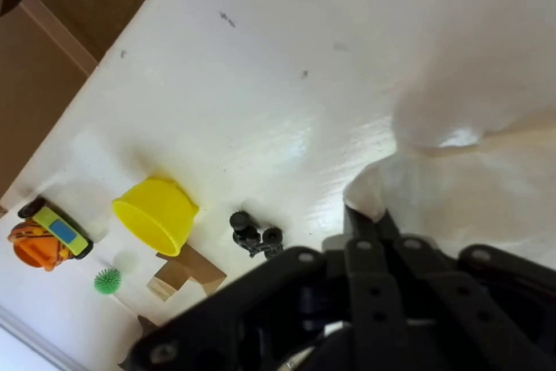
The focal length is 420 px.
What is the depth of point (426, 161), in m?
0.168
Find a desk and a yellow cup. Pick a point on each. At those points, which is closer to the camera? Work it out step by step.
Desk: pixel (243, 71), depth ≈ 18.8 cm
Yellow cup: pixel (158, 214), depth ≈ 28.7 cm
Comparison: 18.8 < 28.7
Closer to the camera: desk
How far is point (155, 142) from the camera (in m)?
0.281
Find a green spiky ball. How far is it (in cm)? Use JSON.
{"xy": [107, 280], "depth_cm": 63.4}
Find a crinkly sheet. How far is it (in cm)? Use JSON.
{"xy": [518, 196], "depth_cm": 16.1}
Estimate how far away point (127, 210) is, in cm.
30.7
